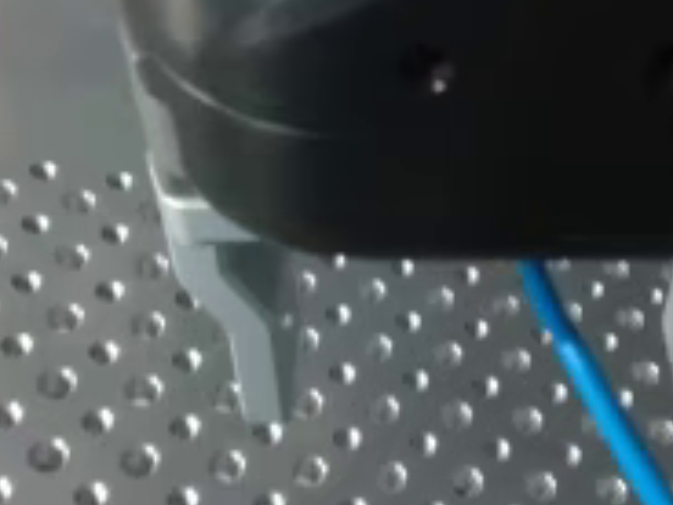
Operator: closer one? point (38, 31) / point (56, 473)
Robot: point (56, 473)
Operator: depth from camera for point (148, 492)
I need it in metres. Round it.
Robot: 0.25 meters
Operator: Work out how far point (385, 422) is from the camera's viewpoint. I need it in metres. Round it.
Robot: 0.28 meters
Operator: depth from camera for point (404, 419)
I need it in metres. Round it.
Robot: 0.28 meters
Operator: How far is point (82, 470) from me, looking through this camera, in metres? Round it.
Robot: 0.25 meters
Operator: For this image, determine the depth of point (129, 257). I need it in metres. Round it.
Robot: 0.30 meters
